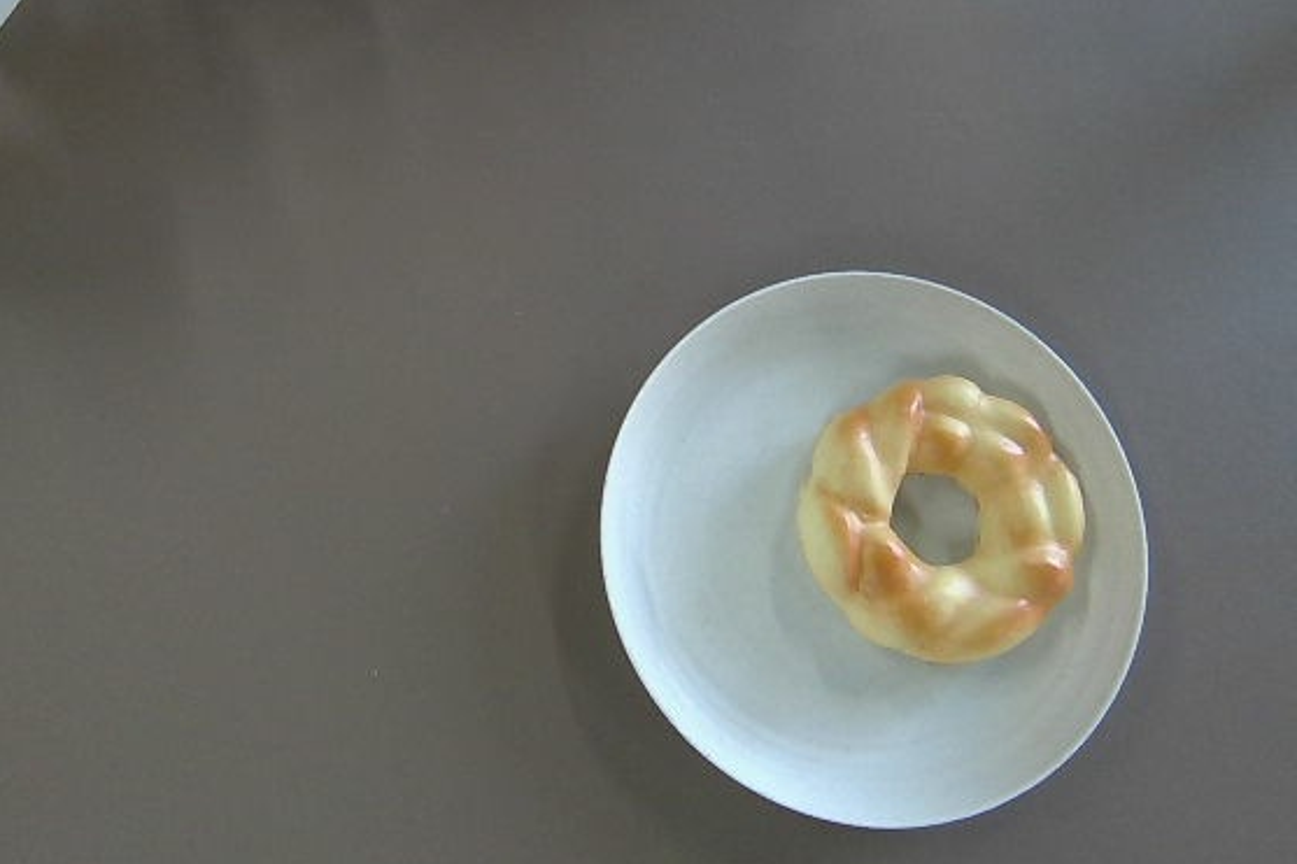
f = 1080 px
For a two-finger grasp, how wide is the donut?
roughly 0.105 metres
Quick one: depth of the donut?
roughly 0.387 metres
